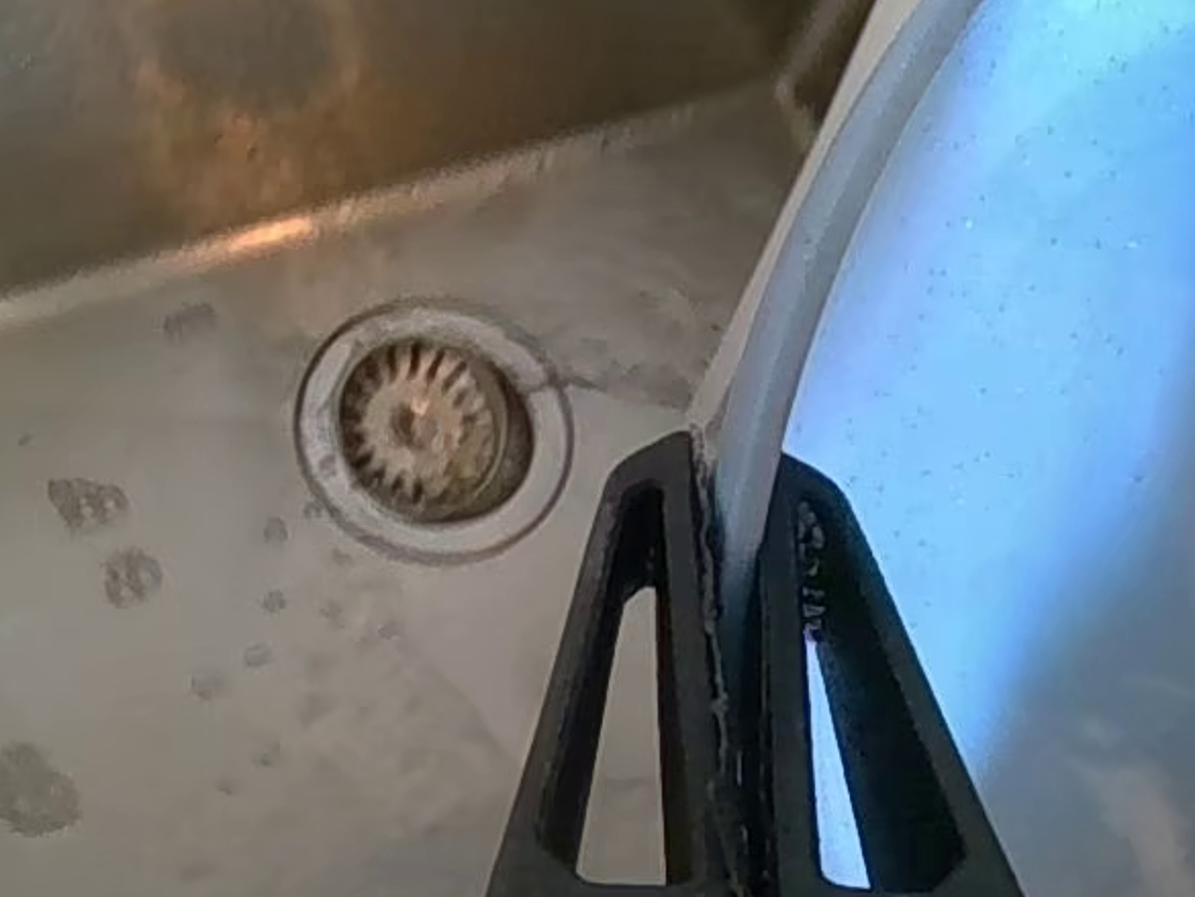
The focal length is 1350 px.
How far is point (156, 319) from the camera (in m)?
0.566
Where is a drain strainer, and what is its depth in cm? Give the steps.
Position in the image: (434, 407)
Opposite edges: (297, 432), (568, 432)
Size in pixels = 568 - 297 = 271 px
Physical size ≈ 11.8 cm
Distance = focal length × physical size / size in pixels = 1350 × 11.8 / 271 = 58.8 cm
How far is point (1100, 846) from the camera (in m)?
0.185
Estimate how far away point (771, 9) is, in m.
0.622
